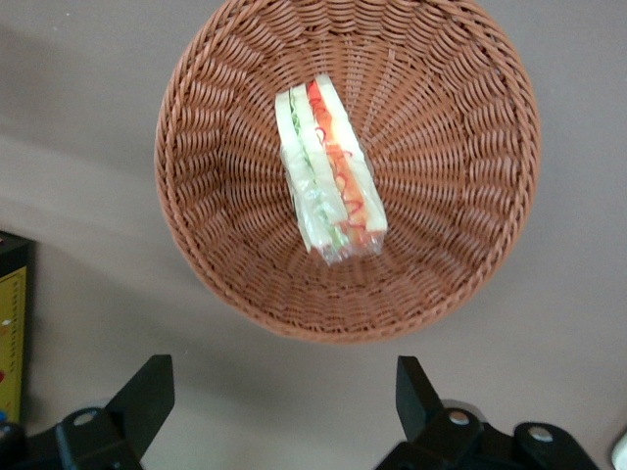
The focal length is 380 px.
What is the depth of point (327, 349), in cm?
40.4
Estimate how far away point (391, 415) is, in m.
0.427
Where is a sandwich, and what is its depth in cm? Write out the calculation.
Pixel: (328, 171)
Edges: (288, 186), (366, 158)
Span in pixels = sqrt((366 - 288)^2 + (186 - 158)^2) = 83 px
True span: about 5.5 cm
Distance = focal length * true span / span in pixels = 380 * 5.5 / 83 = 25.2 cm
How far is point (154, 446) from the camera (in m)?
0.463
